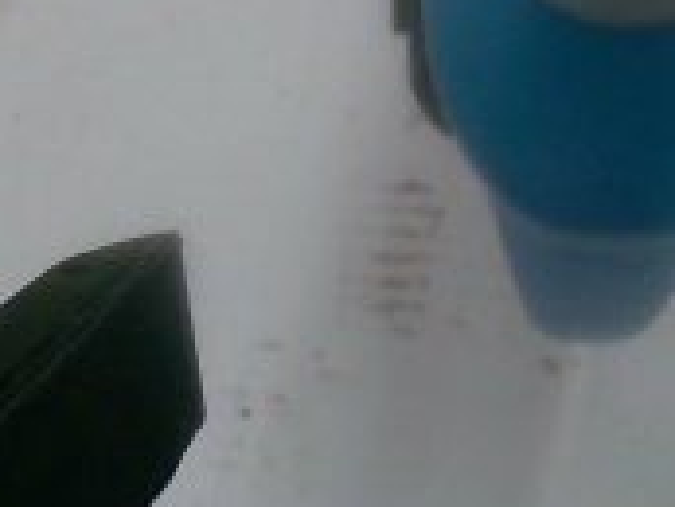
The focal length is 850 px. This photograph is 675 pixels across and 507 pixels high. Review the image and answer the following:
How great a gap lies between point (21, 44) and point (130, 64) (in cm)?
6.5

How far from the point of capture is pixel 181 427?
97 millimetres

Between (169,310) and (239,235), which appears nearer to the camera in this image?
(169,310)

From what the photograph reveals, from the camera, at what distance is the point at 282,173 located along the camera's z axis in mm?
414

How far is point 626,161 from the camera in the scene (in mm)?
100

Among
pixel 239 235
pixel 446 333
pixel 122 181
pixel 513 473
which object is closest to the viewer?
pixel 513 473

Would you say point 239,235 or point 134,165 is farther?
point 134,165

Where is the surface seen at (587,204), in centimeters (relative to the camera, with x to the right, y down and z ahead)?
(3.2, -0.6, 10.6)

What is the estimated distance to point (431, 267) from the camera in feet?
1.248

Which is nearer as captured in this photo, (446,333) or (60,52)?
(446,333)

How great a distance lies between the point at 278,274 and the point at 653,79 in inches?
12.51

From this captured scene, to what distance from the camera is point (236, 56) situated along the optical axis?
1.435 ft

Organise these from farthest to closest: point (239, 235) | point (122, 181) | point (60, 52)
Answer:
point (60, 52)
point (122, 181)
point (239, 235)

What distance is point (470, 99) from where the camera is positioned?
10.5 cm

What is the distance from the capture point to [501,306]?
366mm

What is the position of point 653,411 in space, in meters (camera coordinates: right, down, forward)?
(0.131, 0.066, 0.336)

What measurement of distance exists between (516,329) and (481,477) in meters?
0.064

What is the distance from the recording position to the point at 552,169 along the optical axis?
0.339 ft

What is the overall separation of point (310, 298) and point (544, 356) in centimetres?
11.0

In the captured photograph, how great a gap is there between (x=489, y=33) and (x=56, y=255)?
1.232 feet

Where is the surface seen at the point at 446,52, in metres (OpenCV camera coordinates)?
(0.014, -0.026, 0.107)

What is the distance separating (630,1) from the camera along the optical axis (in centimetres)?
8.2

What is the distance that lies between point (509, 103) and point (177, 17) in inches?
14.97
